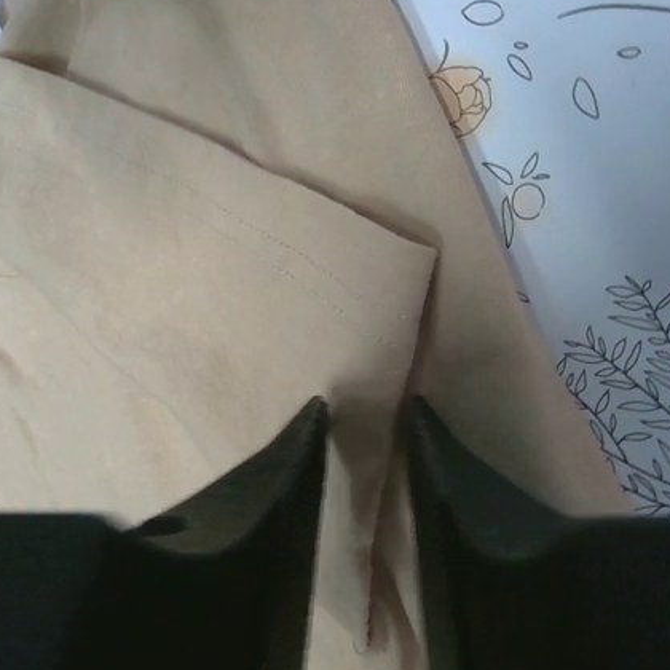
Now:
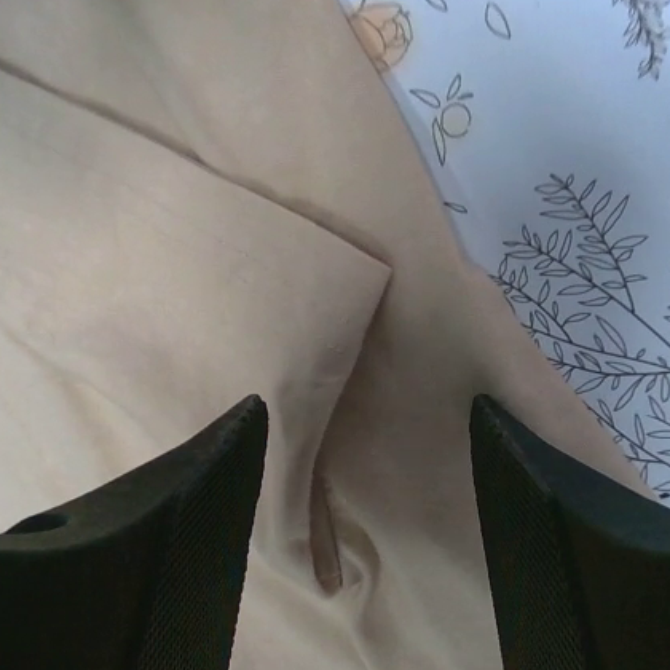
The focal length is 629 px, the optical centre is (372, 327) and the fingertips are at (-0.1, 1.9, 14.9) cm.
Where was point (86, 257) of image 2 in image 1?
[150, 259]
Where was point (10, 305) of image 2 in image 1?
[82, 308]
